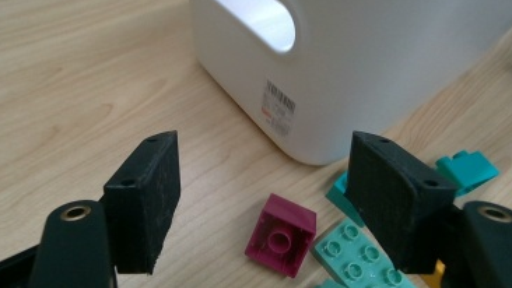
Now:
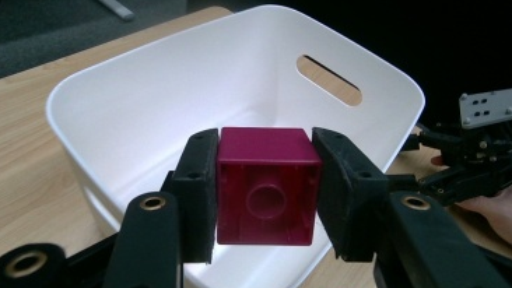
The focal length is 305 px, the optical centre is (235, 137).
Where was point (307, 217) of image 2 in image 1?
on the gripper
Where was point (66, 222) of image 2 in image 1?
[167, 61]
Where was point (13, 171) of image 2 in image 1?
[120, 19]
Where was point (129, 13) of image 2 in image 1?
out of view
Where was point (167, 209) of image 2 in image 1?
on the gripper
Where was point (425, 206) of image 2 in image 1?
on the gripper
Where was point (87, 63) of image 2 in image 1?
out of view
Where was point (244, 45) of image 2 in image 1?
out of view
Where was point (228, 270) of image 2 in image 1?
hidden
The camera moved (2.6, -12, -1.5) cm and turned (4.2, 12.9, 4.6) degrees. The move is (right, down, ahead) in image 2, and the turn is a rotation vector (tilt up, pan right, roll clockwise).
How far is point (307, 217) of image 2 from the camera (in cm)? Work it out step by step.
Match in image 1: it moves with the camera, so can't triangulate
Depth by eye ≈ 9.6 cm
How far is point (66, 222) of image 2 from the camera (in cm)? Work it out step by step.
Match in image 1: (167, 61)
Lens distortion: small
Without the rotation = (167, 61) rotated by (-4.2, -12.9, -4.6) degrees = (86, 88)
Shift in y = 88 - 222 = -134 px
Pixels from centre = 88 - 137 = -49 px
Depth = (focal length × move down - pixels from centre × move ahead) / shift = (305 × (-12) - (-49) × (-1.5)) / (-134) = (-3660 - 73.5) / (-134) = -3733.5 / (-134) = 27.9 cm
